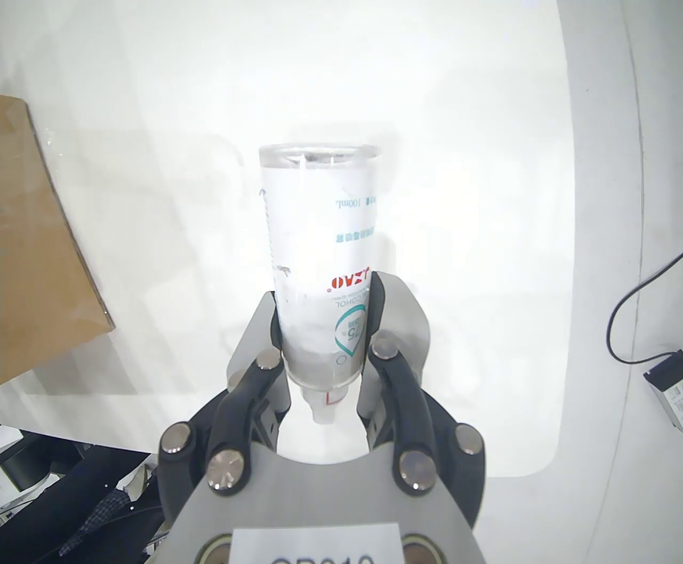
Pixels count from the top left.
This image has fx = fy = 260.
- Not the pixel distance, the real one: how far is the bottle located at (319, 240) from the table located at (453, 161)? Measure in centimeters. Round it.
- About 12cm, straight-line.
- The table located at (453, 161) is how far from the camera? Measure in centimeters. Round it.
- Roughly 15cm.
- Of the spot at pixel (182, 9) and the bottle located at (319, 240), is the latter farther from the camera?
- no
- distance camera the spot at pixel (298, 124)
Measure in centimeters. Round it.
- That's 16cm.
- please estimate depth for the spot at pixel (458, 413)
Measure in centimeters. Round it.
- Approximately 20cm.
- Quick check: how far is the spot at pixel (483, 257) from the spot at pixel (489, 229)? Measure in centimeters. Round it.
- 2cm
